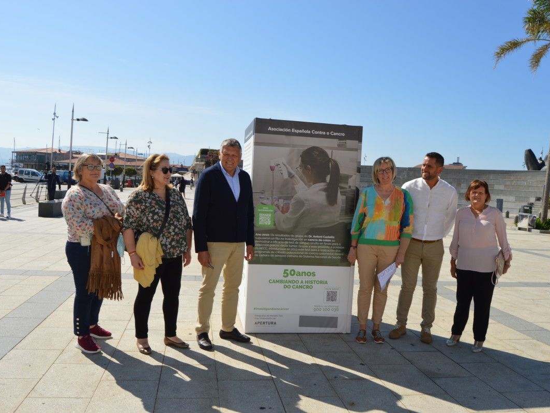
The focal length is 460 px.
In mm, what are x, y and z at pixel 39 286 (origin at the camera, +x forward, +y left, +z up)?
(5967, 3066, -1046)

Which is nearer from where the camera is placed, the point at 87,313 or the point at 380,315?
the point at 87,313

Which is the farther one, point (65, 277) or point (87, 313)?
point (65, 277)

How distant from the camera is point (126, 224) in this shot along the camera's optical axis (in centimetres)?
377

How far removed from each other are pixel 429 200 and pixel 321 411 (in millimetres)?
2342

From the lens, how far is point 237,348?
13.9 feet

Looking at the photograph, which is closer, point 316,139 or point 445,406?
point 445,406

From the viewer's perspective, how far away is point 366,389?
11.4 feet

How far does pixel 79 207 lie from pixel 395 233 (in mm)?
2820

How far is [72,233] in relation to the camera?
12.2 feet

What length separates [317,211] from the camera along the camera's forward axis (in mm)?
4603

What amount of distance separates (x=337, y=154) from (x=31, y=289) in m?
4.22

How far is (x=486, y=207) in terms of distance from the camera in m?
4.47

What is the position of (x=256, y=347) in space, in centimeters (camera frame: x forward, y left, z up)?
(430, 17, -132)

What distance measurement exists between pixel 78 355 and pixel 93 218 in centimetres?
116

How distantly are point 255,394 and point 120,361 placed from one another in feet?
4.00

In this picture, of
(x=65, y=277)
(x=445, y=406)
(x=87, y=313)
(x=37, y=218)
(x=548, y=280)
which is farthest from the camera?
(x=37, y=218)

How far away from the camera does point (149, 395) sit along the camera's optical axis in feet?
10.5

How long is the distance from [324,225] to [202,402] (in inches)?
84.1

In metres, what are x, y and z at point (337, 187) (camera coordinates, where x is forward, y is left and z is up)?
(4.61, -0.63, 0.19)

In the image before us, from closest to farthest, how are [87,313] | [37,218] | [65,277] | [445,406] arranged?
[445,406] < [87,313] < [65,277] < [37,218]

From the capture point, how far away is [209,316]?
14.1ft

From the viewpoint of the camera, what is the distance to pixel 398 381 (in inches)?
144
